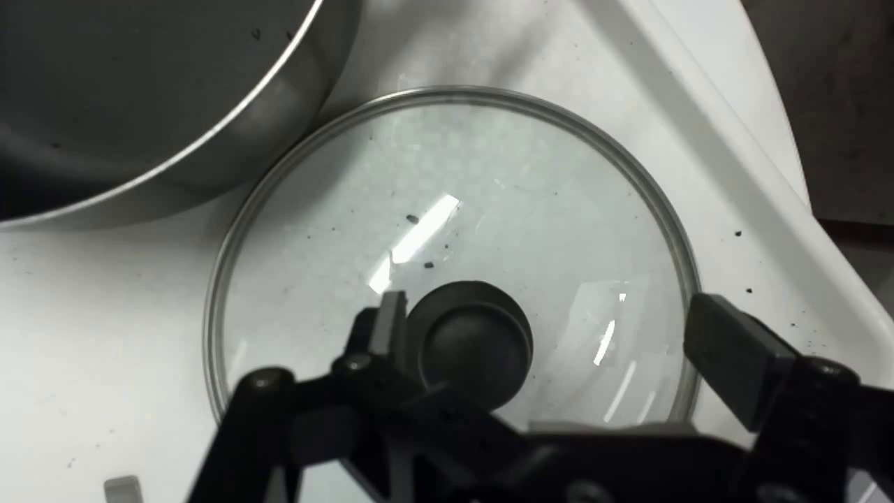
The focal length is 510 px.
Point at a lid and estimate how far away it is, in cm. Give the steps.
Pixel: (461, 187)
Edge pixels: (222, 248), (693, 264)
Apparent span = sqrt((693 - 222)^2 + (264 - 248)^2) = 471 px
True span ≈ 24.3 cm
Distance from the camera = focal length * true span / apparent span = 510 * 24.3 / 471 = 26.3 cm
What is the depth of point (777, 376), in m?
0.117
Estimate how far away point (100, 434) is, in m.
0.263
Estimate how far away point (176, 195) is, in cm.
20.3
